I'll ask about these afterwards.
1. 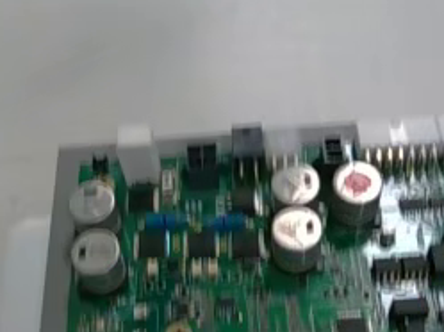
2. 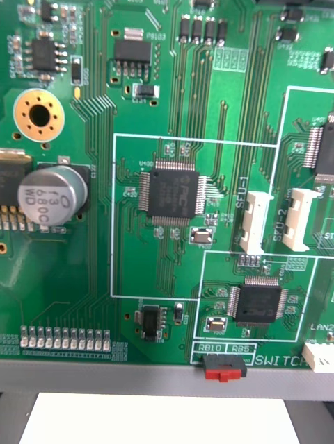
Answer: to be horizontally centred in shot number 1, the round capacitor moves left.
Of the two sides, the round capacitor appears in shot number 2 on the left.
